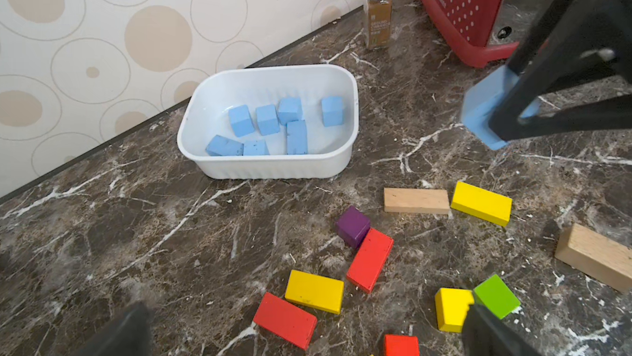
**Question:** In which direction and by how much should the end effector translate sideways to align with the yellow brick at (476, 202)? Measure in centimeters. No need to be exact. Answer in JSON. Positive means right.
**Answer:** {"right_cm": 20}

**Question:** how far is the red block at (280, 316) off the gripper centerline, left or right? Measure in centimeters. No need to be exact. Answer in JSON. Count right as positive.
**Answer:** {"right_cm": -3}

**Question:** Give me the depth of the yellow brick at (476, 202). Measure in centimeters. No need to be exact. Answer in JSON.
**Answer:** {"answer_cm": 37}

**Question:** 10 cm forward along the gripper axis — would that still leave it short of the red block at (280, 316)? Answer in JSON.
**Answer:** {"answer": true}

